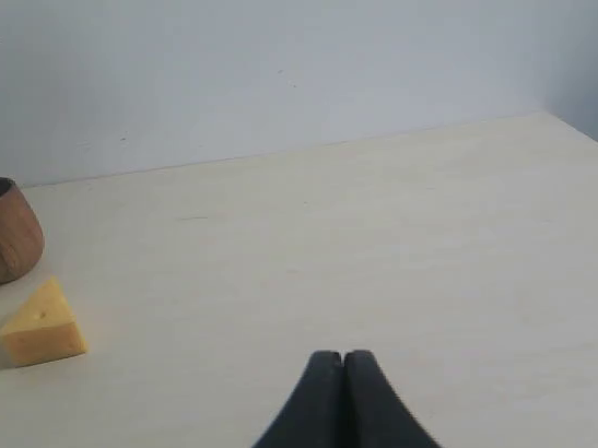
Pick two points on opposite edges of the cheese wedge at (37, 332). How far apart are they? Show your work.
Actual size ≈ 4.7 cm
Edges: (24, 302), (50, 361)
Apparent size = √((50 - 24)² + (361 - 302)²) = 64 px
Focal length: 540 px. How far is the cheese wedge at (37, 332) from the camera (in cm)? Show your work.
Distance = focal length × actual size / apparent size = 540 × 4.7 / 64 = 39.7 cm
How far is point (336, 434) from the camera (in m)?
0.09
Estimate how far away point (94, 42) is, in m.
0.58
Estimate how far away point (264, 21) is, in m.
0.60
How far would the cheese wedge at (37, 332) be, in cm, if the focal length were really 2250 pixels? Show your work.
Distance = focal length × actual size / apparent size = 2250 × 4.7 / 64 = 165.2 cm
